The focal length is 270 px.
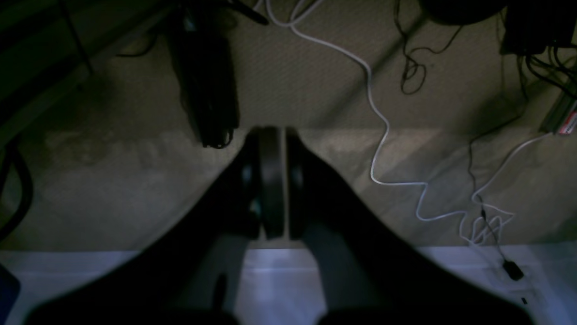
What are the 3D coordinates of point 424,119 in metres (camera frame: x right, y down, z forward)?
(0.401, -0.127, 0.793)

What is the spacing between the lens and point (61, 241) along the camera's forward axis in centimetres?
101.2

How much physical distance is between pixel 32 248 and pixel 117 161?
25.95 inches

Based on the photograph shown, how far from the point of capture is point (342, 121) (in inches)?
30.51

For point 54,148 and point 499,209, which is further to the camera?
point 499,209

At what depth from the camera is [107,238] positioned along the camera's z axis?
3.361 feet

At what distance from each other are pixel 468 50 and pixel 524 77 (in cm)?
20.8

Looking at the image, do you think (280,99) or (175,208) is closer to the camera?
(280,99)

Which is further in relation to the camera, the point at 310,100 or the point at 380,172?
the point at 380,172

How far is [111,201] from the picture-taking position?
0.90 m

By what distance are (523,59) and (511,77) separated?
5.0 cm

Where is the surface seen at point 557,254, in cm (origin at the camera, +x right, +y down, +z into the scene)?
(125.8, 42.9, 124.4)

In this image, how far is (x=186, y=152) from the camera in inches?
31.64

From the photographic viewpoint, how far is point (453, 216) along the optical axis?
3.596 feet

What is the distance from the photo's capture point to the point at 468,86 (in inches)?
29.08

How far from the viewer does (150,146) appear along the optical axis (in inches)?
30.58

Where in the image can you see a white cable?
(386, 123)

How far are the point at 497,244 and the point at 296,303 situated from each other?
0.99 meters
